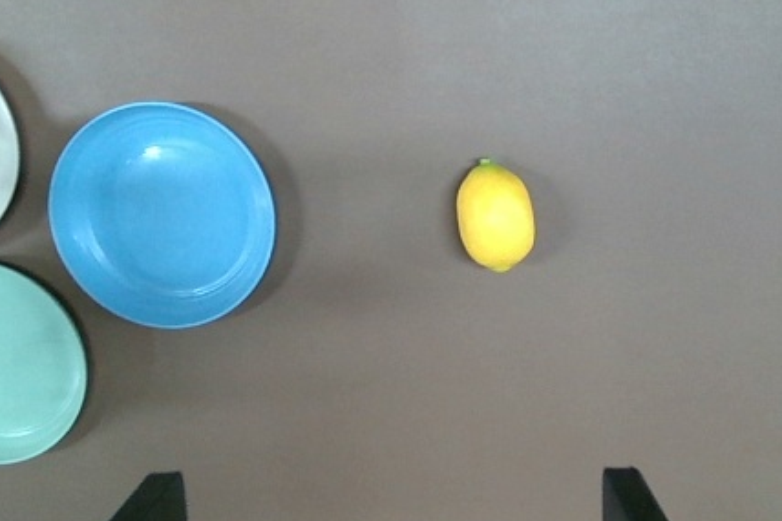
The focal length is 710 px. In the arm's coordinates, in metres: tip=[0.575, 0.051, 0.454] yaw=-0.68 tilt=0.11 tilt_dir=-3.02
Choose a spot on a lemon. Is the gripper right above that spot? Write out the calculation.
Lemon: pixel (494, 202)
Spot straight below the gripper: (461, 200)
Gap right in the picture ≈ 0.026 m
Gap up in the picture ≈ 0.000 m
Picture right, in the arm's axes = (cos(yaw), sin(yaw)) = (cos(-0.68), sin(-0.68)) = (0.778, -0.629)
Picture up, in the arm's axes = (-sin(yaw), cos(yaw)) = (0.629, 0.778)
Move = gap right × picture right + gap up × picture up = 0.026 × (0.778, -0.629) + 0.000 × (0.629, 0.778) = (0.020, -0.016) m
Goal = tip + move = (0.575, 0.051) + (0.020, -0.016) = (0.595, 0.035) m
Distance to move = √(0.020² + (-0.016)²) = 0.026 m
Lined up (within 0.02 m)? 0.026 ≥ 0.02, so no
